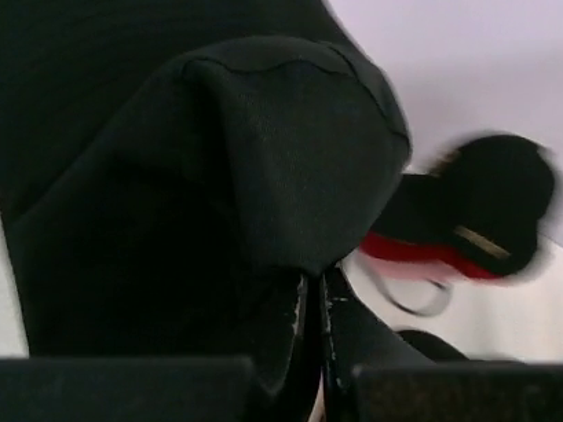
Between the surface at column 350, row 146 and the surface at column 558, row 183, the distance is 20.6 inches.
Between the surface at column 507, row 309 and the surface at column 538, row 206, the distance is 12.4 inches.
Between the surface at column 143, row 260 and the surface at column 99, row 202, the distance is 0.8 inches.
The range from the camera to the surface at column 538, row 206 is 22.2 inches.
